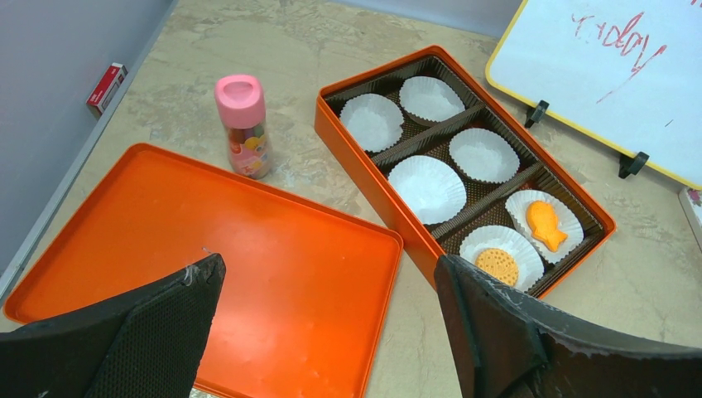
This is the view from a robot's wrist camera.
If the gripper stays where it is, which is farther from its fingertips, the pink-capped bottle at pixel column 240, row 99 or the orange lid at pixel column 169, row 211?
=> orange lid
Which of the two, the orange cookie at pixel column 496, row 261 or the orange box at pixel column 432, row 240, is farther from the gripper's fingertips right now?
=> orange cookie
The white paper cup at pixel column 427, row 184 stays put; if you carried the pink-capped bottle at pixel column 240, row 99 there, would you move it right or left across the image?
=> right
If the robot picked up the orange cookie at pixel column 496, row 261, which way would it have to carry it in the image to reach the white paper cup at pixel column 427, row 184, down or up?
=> up
